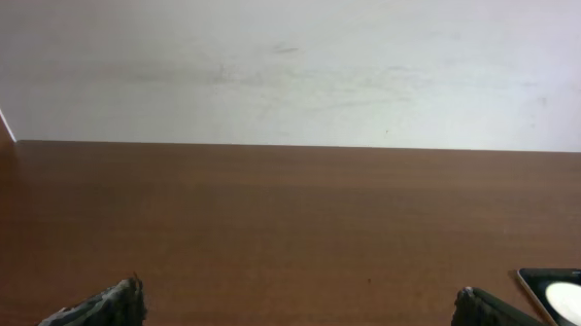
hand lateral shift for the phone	right 0.25 meters
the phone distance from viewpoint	0.30 meters
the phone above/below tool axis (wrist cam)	down 0.16 meters
